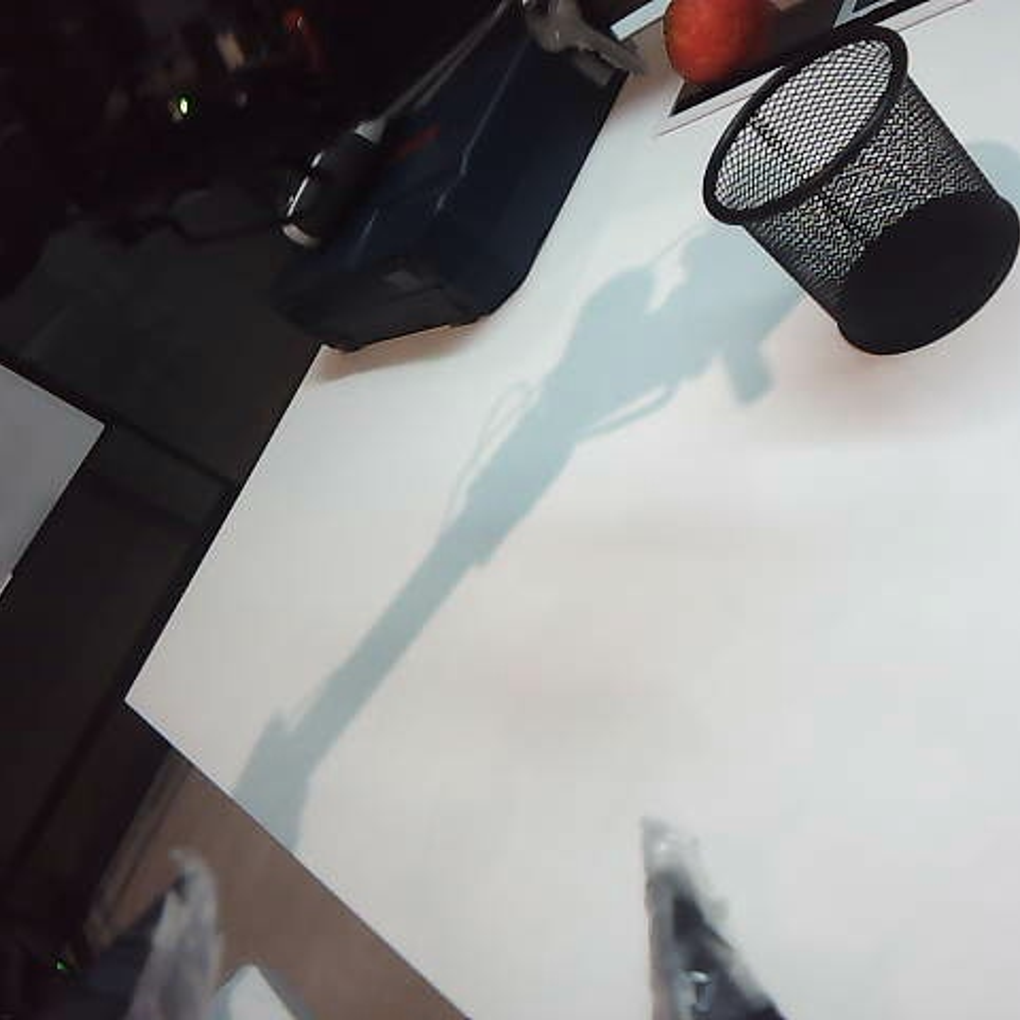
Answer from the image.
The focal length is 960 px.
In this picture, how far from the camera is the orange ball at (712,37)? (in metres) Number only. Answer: 0.649
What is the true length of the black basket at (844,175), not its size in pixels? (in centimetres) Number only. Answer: 12.9
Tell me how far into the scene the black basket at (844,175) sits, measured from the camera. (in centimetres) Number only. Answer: 35.4
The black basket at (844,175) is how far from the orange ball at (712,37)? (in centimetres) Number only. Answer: 35.3
